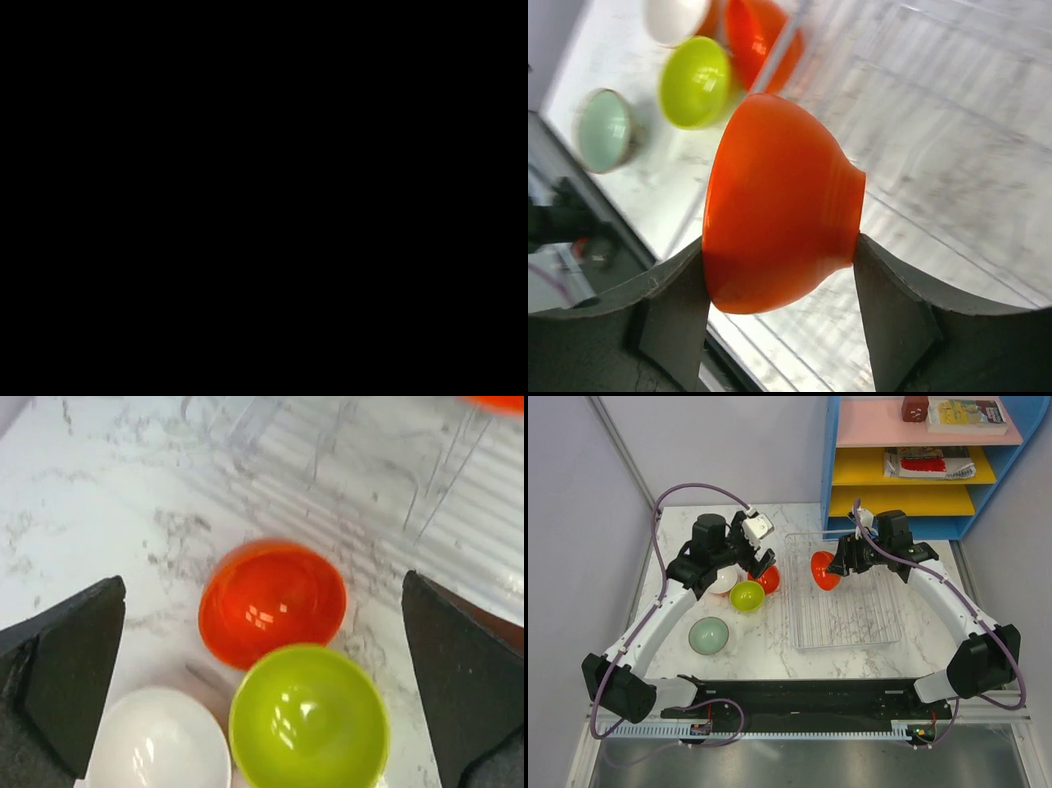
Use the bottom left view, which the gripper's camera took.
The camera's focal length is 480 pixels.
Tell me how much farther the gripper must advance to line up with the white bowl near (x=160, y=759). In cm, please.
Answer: 2.3 centimetres
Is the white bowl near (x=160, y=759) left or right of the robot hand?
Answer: Left
